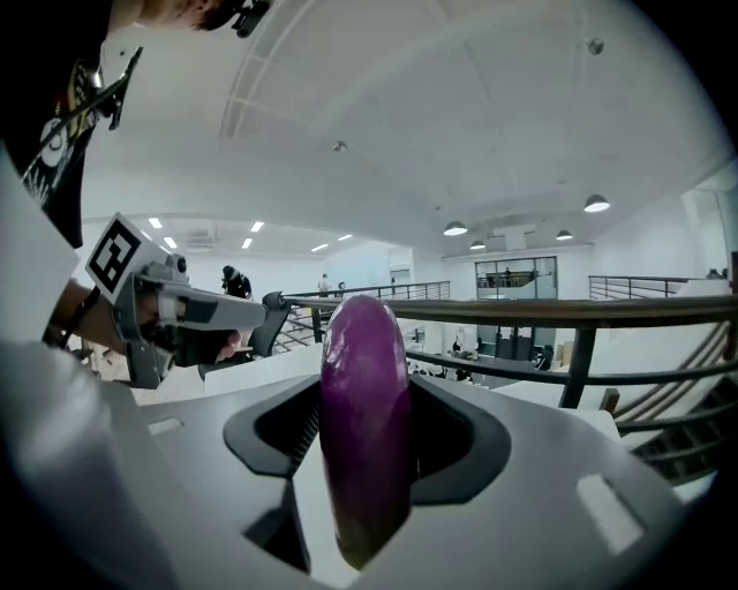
Measured from the camera, point 445,335 is 346.1 inches away.
Point 427,305 lies at roughly 25.3 inches from the camera.
The depth at point 456,375 is 221.9 inches.
The distance of point 283,369 from point 275,367 is about 1.9 inches.
